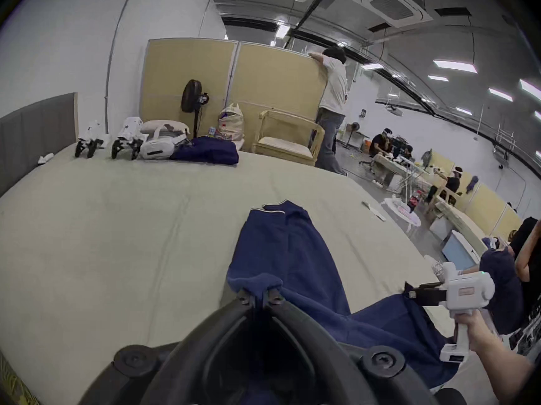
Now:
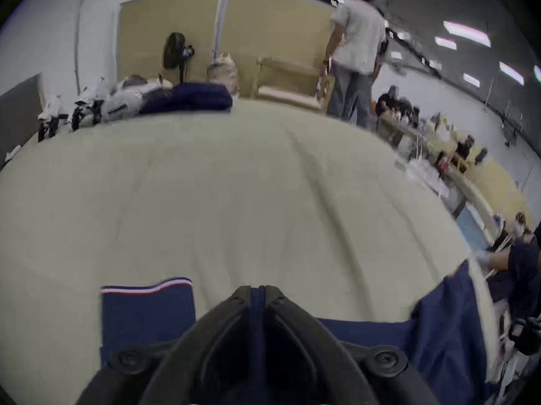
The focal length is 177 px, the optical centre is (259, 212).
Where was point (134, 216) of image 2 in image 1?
[184, 230]
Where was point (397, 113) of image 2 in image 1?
[389, 154]
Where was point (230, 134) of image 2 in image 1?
[237, 185]
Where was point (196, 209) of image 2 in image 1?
[220, 230]
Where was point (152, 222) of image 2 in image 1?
[196, 234]
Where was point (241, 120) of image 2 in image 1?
[245, 174]
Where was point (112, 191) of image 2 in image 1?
[166, 215]
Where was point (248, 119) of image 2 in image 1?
[250, 173]
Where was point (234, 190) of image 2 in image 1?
[240, 222]
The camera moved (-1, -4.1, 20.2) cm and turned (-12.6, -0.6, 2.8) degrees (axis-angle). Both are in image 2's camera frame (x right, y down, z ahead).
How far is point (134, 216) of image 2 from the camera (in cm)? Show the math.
Same point in image 1: (184, 230)
Lens distortion: too large to triangulate
Estimated depth ≈ 19.0 cm
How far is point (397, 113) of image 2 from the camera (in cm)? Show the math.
Same point in image 1: (389, 154)
Lens distortion: too large to triangulate
Estimated depth ≈ 282.4 cm
